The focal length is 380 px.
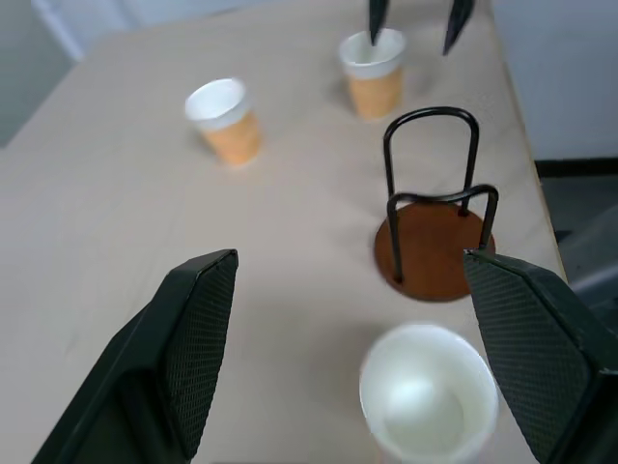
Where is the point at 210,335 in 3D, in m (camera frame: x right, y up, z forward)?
(-0.021, -0.021, 0.080)

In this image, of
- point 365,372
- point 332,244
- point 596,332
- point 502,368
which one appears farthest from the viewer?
point 332,244

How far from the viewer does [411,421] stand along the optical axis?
10.52 inches

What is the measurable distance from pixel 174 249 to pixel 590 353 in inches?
16.29

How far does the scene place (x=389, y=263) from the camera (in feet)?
1.127

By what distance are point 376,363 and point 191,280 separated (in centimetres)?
18.8

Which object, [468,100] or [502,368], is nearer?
[502,368]

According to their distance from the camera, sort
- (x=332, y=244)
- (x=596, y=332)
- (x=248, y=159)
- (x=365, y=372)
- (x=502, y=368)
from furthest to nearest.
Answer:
(x=248, y=159) → (x=332, y=244) → (x=365, y=372) → (x=502, y=368) → (x=596, y=332)

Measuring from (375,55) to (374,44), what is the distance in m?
0.032

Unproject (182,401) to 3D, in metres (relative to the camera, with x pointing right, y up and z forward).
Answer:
(-0.022, -0.029, 0.066)

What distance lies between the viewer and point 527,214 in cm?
34.7

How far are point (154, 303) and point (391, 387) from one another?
0.239 metres

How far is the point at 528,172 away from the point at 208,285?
384 millimetres

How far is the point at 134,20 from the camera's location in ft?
3.075

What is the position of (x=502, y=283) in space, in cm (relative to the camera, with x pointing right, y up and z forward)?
(4.3, -1.1, 8.3)

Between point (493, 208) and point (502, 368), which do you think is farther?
point (493, 208)

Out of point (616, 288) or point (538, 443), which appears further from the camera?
point (616, 288)

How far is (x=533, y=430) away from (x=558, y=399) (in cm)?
1.2

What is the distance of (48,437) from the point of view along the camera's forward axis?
0.054 meters

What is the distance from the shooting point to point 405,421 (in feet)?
0.880

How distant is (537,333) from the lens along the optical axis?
0.230 ft

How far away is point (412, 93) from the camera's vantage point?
1.542ft

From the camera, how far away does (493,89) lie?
445mm
